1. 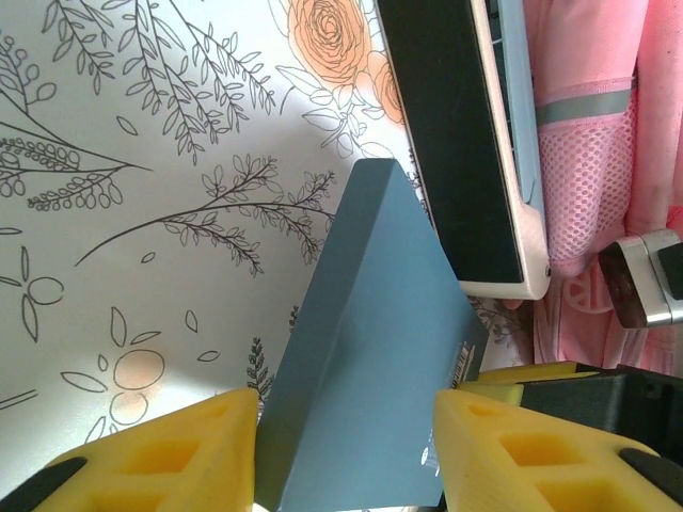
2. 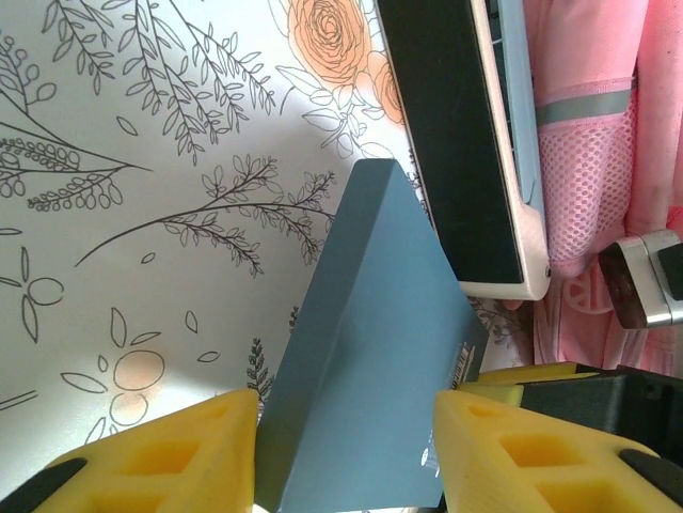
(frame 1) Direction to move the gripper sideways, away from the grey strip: left.
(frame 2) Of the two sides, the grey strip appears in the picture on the right.
